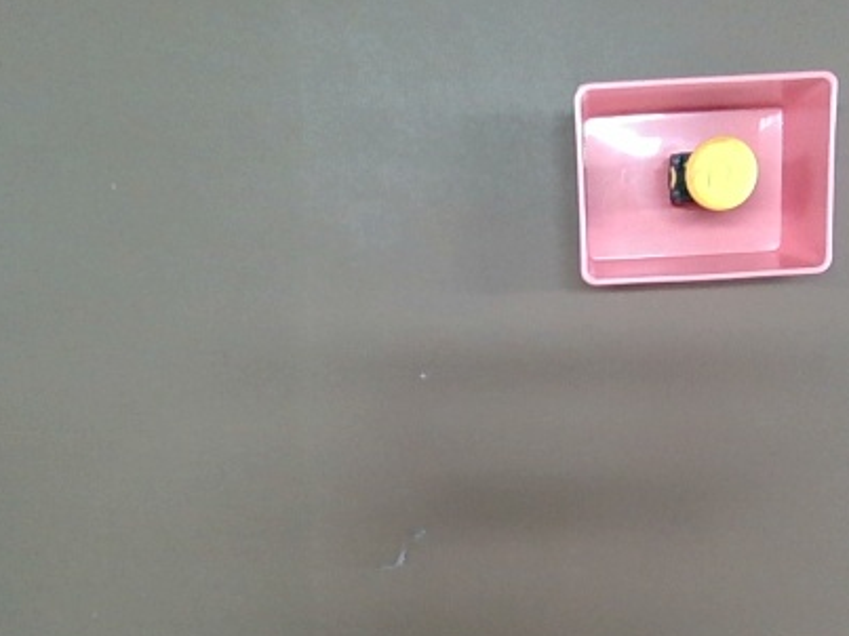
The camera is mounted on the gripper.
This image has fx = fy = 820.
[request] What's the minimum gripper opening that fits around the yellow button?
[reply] The yellow button: about 1.5 inches.
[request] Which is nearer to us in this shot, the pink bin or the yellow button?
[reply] The yellow button is closer to the camera.
